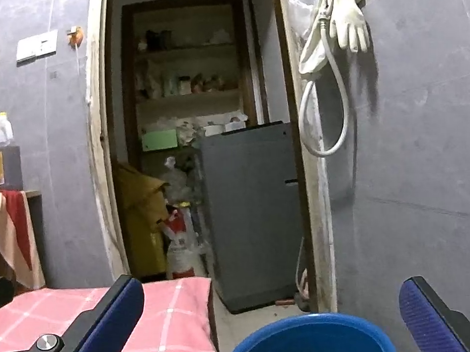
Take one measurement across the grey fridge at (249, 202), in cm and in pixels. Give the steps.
Physical size ≈ 84.4 cm
Edges: (240, 130), (262, 305)
Size in pixels = sqrt((262 - 240)^2 + (305 - 130)^2) = 176 px
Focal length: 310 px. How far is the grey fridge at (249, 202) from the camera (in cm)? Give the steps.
Depth = focal length * physical size / size in pixels = 310 * 84.4 / 176 = 148.7 cm
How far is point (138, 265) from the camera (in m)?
1.79
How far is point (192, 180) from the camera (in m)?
1.87
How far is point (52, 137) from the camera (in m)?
0.81
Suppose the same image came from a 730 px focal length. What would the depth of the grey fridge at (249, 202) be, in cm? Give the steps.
Depth = focal length * physical size / size in pixels = 730 * 84.4 / 176 = 350.1 cm
